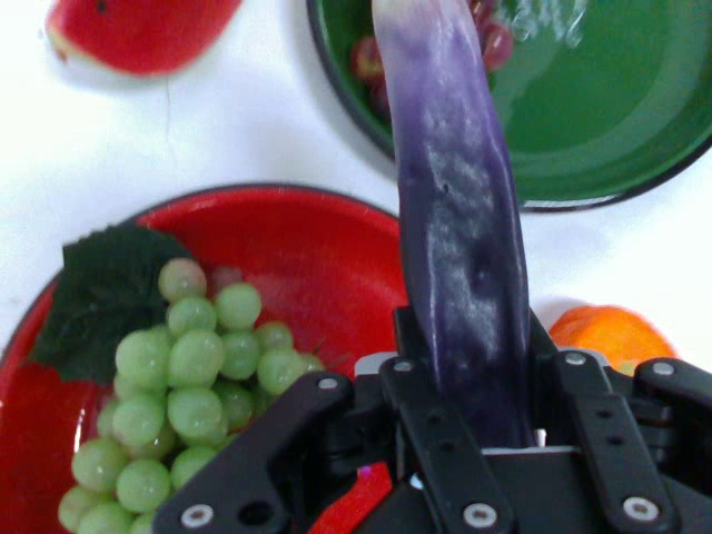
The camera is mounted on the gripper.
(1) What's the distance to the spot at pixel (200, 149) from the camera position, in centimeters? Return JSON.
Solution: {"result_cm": 33.8}
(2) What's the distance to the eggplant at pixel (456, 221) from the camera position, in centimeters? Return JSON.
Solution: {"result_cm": 16.1}
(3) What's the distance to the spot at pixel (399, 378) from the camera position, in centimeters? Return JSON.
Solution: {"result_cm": 13.9}
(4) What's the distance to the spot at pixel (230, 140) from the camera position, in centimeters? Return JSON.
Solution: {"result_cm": 33.8}
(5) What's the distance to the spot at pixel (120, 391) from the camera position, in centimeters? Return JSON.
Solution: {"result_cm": 27.0}
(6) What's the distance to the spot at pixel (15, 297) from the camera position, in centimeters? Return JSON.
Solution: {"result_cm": 33.1}
